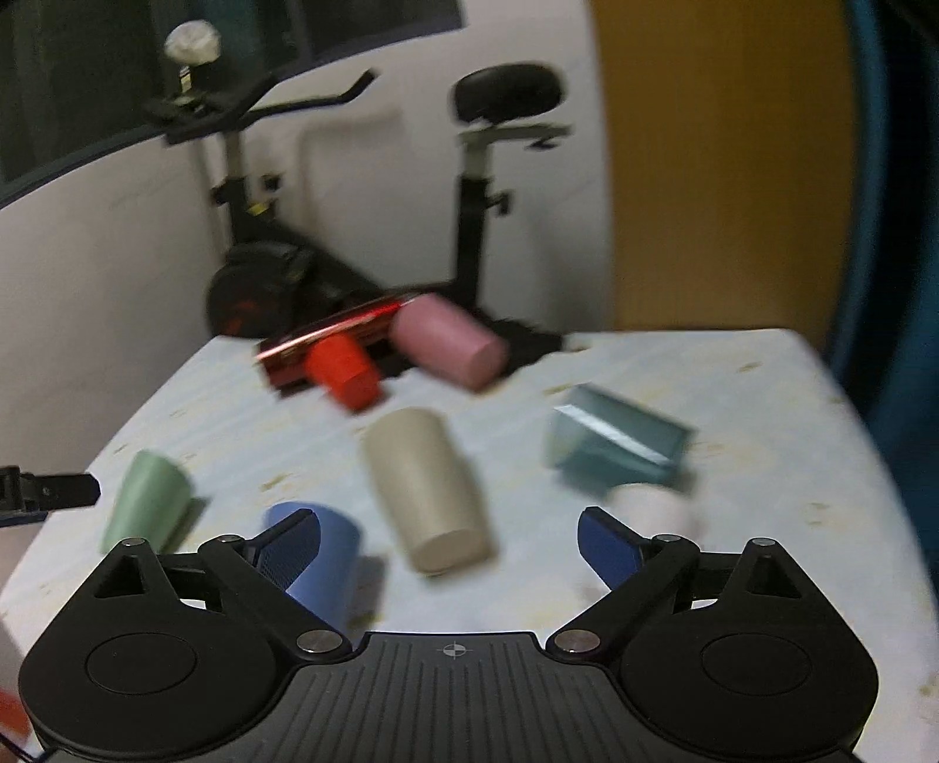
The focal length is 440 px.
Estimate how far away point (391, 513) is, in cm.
28.1
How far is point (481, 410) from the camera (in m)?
0.411
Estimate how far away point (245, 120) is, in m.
0.732
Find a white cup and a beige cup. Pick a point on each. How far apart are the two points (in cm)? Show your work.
White cup: at (652, 508), depth ≈ 22.0 cm
Beige cup: at (426, 488), depth ≈ 27.3 cm
Difference in the image plane ≈ 12.6 cm
Depth difference = 27.3 − 22.0 = 5.3 cm
Distance = √(difference in the image plane² + depth difference²) = √(12.6² + 5.3²) = 13.7 cm
